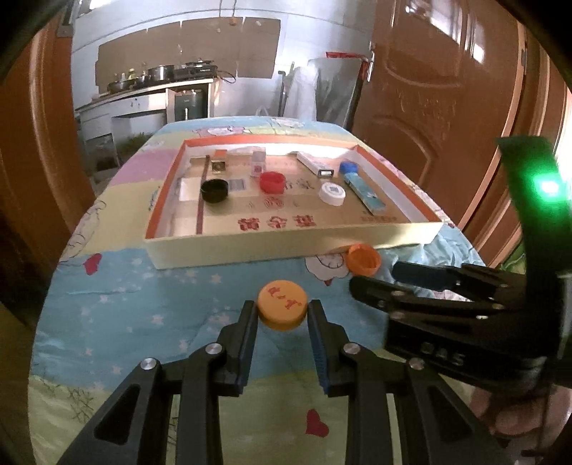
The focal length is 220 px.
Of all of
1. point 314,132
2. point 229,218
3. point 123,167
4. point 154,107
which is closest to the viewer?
point 229,218

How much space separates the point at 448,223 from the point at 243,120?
1.761 feet

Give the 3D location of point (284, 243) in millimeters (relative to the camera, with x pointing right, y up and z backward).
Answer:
(1, 5, -169)

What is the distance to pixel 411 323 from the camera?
79 millimetres

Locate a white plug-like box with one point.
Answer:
(316,166)

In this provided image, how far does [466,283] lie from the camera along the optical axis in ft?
0.40

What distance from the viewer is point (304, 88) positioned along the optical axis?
3.723 feet

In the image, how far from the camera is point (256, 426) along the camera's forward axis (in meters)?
0.09

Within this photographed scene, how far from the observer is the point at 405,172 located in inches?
27.23

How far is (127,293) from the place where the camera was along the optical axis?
0.14 metres

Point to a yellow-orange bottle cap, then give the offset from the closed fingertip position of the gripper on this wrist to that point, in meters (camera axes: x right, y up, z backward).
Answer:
(282,304), offset (0.000, 0.004, 0.011)

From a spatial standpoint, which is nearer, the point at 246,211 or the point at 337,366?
the point at 337,366

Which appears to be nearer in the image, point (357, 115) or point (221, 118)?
point (221, 118)

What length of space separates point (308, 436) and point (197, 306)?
112mm

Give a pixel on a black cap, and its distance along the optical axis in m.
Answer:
(213,190), 0.216 m

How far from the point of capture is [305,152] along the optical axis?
12.93 inches

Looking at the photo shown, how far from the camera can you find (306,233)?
16.6 centimetres

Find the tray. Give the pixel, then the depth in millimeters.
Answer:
(232, 252), 163 millimeters

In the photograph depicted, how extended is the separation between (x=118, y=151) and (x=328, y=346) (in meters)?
2.07

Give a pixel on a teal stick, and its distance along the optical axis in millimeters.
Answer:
[366,191], 257 millimeters

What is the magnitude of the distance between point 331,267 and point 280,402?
116 millimetres

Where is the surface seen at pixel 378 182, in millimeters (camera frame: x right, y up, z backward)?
(147, 104, -307)
